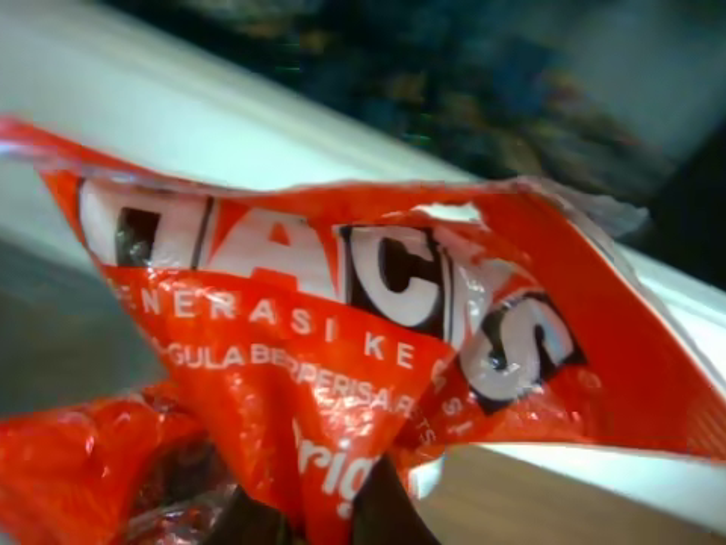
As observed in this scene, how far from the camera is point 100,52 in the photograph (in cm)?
56.1

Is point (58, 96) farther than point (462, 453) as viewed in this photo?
No

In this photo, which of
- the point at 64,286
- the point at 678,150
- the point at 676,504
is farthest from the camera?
the point at 678,150

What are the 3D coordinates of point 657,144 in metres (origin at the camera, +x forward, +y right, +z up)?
(1.181, 0.676, 0.295)

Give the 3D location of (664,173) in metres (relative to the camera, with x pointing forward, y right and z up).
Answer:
(1.220, 0.715, 0.236)

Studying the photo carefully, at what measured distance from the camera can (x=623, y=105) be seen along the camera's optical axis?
1.135 meters

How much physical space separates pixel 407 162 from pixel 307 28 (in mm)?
507

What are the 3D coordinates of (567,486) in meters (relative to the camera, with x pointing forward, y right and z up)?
(0.880, 0.355, -0.374)

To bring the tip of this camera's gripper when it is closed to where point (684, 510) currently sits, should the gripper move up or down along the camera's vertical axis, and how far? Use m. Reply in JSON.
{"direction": "down", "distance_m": 0.405}

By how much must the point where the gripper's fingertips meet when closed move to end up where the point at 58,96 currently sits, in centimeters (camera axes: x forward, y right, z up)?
(49.0, -37.5, 25.6)

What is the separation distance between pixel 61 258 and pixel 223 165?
311 mm

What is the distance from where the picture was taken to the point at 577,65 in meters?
1.092

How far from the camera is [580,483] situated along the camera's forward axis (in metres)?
0.900

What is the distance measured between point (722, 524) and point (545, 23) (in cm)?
103.6

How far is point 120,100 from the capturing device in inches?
23.10

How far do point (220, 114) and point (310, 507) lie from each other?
23.51 inches

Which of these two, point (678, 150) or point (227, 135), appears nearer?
point (227, 135)

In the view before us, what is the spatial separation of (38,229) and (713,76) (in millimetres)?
1352

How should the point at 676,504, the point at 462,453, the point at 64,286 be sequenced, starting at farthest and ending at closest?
the point at 676,504 → the point at 462,453 → the point at 64,286

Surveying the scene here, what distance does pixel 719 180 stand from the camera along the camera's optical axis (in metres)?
1.129

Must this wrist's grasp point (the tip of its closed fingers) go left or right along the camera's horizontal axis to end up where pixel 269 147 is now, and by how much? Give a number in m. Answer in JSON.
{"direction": "left", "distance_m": 0.109}

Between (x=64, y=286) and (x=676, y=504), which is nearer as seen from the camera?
(x=64, y=286)

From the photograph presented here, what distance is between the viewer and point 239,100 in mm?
589

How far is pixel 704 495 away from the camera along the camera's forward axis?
917 mm

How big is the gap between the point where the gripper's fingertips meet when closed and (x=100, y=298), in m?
0.704

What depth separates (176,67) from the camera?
575 millimetres

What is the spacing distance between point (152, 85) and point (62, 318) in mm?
333
